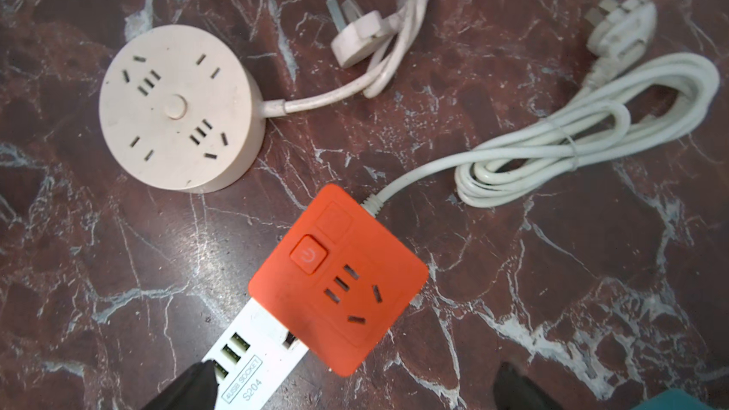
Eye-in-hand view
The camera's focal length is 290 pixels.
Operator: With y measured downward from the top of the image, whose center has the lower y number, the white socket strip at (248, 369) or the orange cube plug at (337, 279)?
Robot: the orange cube plug
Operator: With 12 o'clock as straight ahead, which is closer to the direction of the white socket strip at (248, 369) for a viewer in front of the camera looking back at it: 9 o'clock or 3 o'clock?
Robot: 3 o'clock
